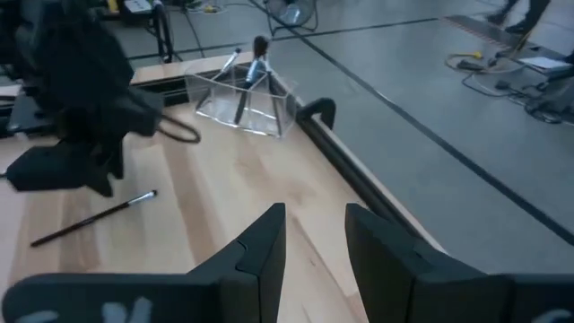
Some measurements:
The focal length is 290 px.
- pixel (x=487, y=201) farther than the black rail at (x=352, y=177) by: 1.14 m
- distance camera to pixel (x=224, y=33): 3.12 m
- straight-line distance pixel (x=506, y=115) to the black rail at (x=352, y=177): 2.42 m
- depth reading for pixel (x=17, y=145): 0.43 m
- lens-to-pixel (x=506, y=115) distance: 2.21 m
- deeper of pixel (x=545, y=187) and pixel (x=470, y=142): pixel (x=470, y=142)
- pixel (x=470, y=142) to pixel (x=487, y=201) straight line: 0.53 m
